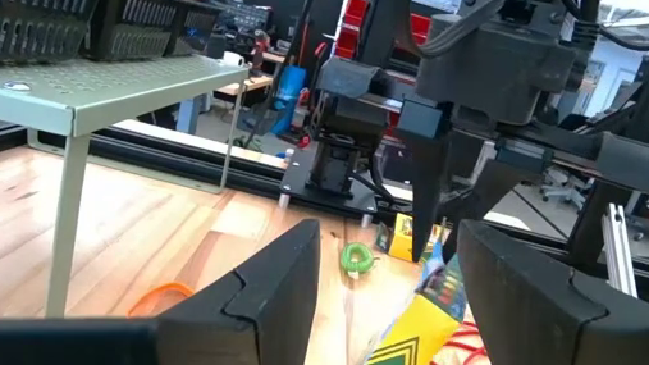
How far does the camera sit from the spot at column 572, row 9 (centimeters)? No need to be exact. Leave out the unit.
18
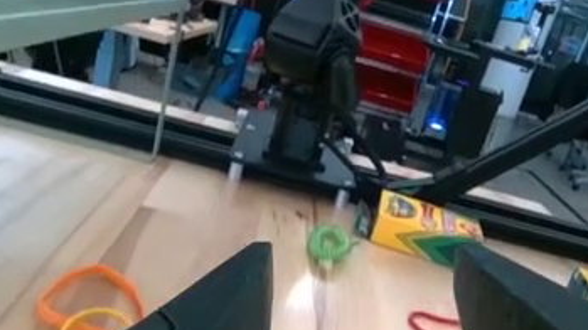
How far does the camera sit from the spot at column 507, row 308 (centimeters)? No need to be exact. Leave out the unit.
8
